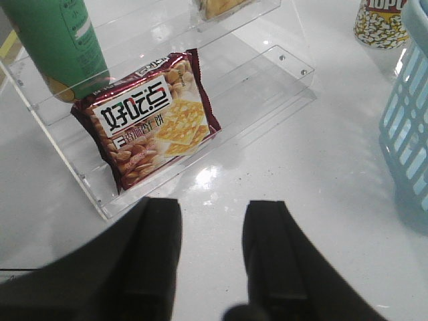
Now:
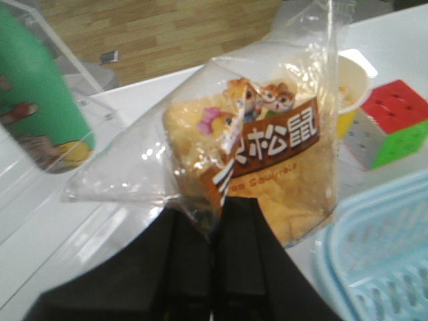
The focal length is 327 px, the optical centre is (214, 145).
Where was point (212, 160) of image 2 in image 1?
out of view
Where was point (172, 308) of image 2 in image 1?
on the gripper
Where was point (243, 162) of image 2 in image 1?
out of view
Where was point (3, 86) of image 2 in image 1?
out of view
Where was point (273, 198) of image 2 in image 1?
out of view
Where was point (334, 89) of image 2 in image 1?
out of view
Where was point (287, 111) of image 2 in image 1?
out of view
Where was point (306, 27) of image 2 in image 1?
out of view
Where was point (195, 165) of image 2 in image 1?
out of view
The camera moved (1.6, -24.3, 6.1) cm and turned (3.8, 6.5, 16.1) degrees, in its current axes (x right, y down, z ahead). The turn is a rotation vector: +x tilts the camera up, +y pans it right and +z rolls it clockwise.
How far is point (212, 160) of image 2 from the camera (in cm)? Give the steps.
Same point in image 1: out of view, so can't triangulate
Estimated depth ≈ 9.8 cm
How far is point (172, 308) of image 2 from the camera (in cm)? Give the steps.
Same point in image 1: it moves with the camera, so can't triangulate
Estimated depth ≈ 7.4 cm
